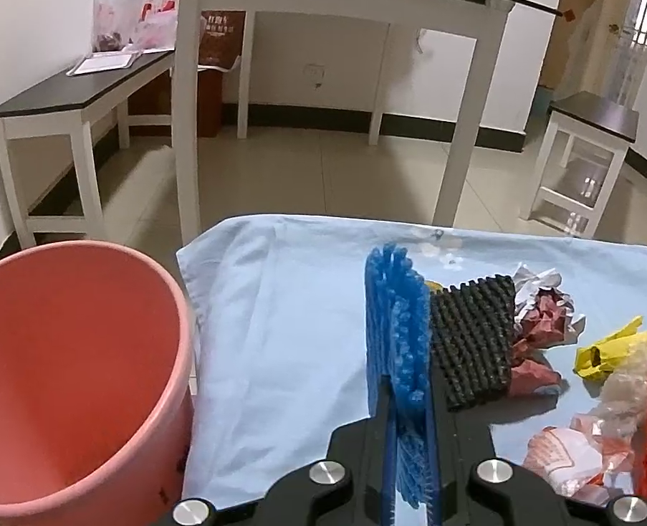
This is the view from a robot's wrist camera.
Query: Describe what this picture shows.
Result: A gripper is over a light blue cloth with a blue bristly item, a dark textured piece and crumpled wrappers on it, next to a pinkish-red bin, with white-legged furniture on a tiled floor behind.
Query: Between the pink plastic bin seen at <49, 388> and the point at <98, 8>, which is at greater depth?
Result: Looks like the point at <98, 8>.
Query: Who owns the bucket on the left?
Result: The photo doesn't show who owns the bucket.
